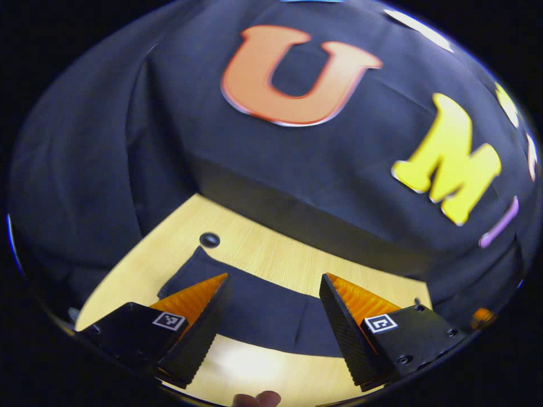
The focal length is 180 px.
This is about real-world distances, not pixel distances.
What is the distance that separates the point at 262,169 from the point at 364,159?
0.739ft

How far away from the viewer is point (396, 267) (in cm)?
49.8

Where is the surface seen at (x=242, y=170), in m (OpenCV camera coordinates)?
(-0.069, -0.088, 0.413)

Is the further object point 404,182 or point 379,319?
point 404,182

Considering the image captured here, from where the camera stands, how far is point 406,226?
1.262 feet

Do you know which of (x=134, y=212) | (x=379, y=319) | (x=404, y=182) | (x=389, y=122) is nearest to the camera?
(x=379, y=319)

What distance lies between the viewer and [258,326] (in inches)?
11.46

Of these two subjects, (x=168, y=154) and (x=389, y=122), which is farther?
(x=168, y=154)

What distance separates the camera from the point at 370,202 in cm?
37.8

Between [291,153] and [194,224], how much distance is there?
33.7 cm

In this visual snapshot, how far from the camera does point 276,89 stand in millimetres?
299

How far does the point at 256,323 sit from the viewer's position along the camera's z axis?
29.6 cm

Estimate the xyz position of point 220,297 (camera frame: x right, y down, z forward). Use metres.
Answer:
(-0.036, 0.074, 0.108)

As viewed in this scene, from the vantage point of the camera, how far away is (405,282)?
54.0 centimetres

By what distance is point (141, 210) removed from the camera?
555mm

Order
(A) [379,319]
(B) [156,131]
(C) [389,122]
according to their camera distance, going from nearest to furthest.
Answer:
(A) [379,319]
(C) [389,122]
(B) [156,131]

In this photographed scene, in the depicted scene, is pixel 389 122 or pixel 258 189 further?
pixel 258 189

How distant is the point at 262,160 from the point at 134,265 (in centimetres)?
40.4

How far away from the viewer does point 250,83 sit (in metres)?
0.300

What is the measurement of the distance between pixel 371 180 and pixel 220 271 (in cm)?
41.2

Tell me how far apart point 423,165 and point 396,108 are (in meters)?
0.157

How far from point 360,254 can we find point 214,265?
429 mm

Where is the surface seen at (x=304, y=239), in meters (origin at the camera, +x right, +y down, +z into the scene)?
(0.099, 0.123, 0.529)
